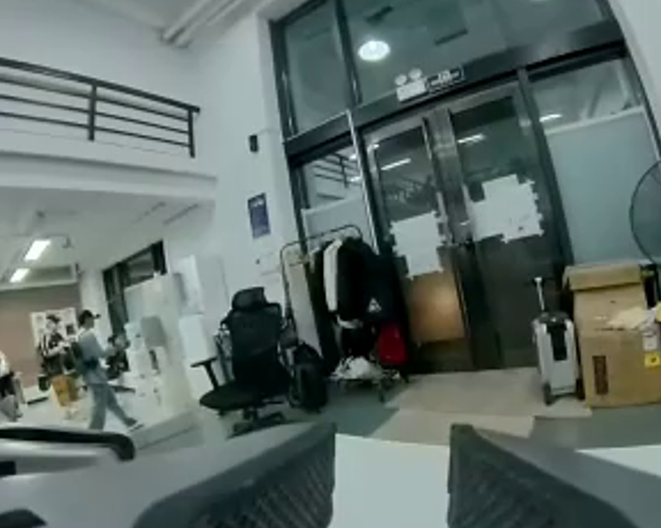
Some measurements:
far object the surface at column 395, row 336 vs the surface at column 244, row 58: surface at column 244, row 58
far object the surface at column 453, row 414 vs the surface at column 269, row 292: surface at column 269, row 292
far object the surface at column 313, row 396 vs the surface at column 561, row 412: surface at column 313, row 396
the surface at column 547, row 157 depth value (m): 2.35
